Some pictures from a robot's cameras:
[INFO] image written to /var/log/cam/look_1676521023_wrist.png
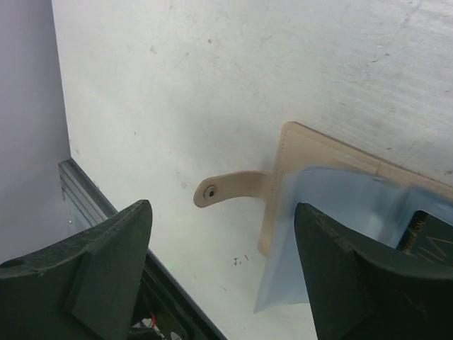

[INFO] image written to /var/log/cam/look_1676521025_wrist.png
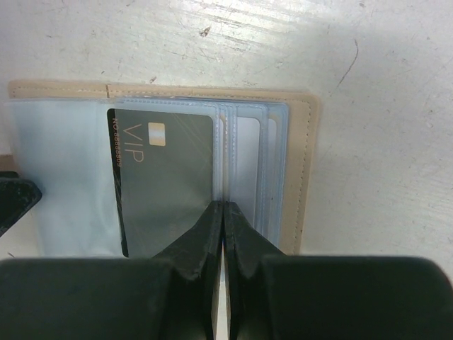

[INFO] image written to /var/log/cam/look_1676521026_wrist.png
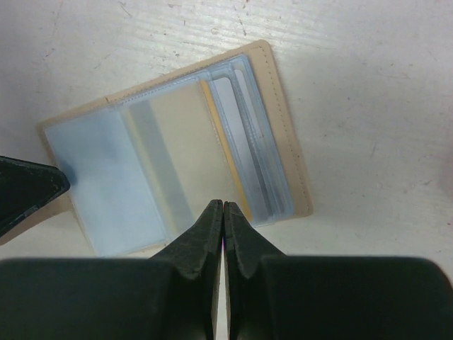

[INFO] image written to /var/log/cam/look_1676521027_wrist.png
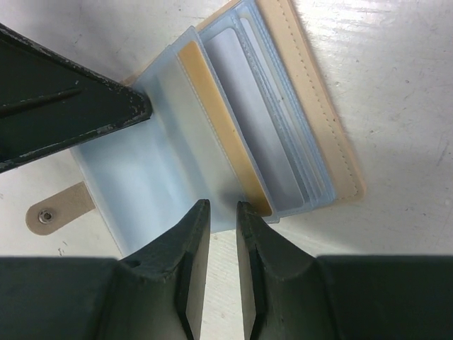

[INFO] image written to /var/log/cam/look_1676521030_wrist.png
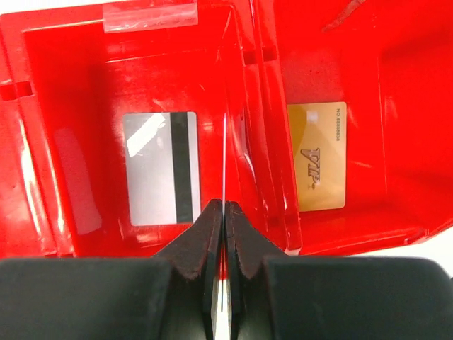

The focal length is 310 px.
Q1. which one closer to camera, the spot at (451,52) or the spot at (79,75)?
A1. The spot at (451,52).

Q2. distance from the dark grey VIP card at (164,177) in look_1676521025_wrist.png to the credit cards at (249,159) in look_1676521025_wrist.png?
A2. 4.5 centimeters.

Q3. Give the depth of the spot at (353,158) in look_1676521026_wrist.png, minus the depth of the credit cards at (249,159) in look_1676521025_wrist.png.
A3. 2.7 centimeters.

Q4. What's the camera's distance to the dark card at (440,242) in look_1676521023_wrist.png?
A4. 12.9 centimeters.

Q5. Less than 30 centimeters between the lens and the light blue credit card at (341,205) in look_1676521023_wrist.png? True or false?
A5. True.

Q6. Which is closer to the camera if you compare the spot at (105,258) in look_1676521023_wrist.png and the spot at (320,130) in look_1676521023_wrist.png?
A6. The spot at (105,258) in look_1676521023_wrist.png.

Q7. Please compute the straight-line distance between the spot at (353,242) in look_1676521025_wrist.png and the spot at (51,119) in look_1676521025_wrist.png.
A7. 17.2 centimeters.

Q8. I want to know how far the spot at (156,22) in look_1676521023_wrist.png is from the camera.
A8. 24.3 centimeters.

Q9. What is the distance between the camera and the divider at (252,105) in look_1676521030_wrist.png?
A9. 15.9 centimeters.

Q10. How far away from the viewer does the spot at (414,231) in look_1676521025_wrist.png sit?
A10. 15.1 centimeters.

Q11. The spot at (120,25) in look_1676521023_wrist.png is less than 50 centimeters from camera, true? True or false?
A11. True.

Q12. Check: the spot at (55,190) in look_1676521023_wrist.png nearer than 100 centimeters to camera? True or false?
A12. True.

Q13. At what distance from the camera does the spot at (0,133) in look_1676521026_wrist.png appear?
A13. 21.1 centimeters.

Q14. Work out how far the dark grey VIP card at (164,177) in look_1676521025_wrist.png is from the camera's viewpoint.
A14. 15.9 centimeters.

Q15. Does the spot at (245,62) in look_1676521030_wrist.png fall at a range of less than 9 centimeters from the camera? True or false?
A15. False.

